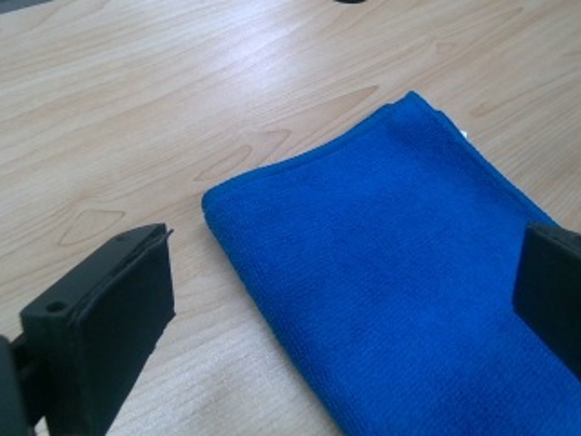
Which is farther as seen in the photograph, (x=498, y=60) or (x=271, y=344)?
(x=498, y=60)

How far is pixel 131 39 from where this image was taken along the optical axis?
26.1cm

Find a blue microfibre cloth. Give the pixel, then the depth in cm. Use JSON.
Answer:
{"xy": [387, 264], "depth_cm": 18.4}

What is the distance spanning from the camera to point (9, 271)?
17.2cm

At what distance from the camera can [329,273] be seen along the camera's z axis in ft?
0.585

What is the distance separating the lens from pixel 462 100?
25.4cm

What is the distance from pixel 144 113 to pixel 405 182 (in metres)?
0.152

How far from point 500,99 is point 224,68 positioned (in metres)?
0.182

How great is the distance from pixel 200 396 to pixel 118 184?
11.1 cm

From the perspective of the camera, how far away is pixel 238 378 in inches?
6.14

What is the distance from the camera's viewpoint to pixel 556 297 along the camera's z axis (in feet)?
0.273

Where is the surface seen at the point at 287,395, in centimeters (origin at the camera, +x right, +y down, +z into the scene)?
(-0.1, 6.9, 15.4)

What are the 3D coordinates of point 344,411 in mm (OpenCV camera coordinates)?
(20, 72, 146)

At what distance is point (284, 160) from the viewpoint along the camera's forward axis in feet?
0.643

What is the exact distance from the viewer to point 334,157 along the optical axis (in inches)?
8.19

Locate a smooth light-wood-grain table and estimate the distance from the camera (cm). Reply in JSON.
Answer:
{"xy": [97, 117], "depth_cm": 22.2}

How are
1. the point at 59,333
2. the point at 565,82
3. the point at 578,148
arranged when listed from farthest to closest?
the point at 565,82, the point at 578,148, the point at 59,333

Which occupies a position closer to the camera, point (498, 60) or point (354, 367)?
point (354, 367)

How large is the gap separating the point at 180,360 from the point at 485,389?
0.123 metres
